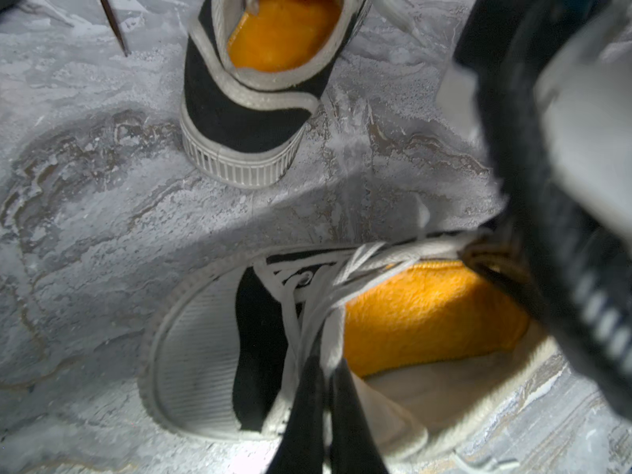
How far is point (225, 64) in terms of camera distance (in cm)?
13.1

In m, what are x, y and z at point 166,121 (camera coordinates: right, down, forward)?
(-0.105, -0.076, 0.189)

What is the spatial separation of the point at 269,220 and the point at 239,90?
87 mm

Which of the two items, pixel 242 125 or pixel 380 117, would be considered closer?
pixel 242 125

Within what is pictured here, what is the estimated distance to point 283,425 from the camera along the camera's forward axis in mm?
124

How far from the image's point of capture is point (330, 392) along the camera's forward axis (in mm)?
80

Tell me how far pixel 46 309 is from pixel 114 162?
0.292 ft

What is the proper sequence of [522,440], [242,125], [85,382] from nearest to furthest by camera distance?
[242,125], [85,382], [522,440]

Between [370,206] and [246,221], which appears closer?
[246,221]

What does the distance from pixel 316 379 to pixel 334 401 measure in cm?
1.0

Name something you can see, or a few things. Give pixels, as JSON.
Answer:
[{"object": "orange insole", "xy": [428, 315]}, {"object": "loose white laces", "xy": [350, 266]}]

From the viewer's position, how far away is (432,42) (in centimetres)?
24.9

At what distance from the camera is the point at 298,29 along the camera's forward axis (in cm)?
17.2

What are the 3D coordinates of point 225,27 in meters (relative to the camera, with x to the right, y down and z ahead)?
(-0.048, -0.105, 0.138)

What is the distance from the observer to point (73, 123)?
0.580ft

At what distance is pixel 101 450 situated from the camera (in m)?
0.158

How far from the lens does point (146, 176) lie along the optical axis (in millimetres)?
181

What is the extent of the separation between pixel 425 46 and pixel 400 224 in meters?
0.173
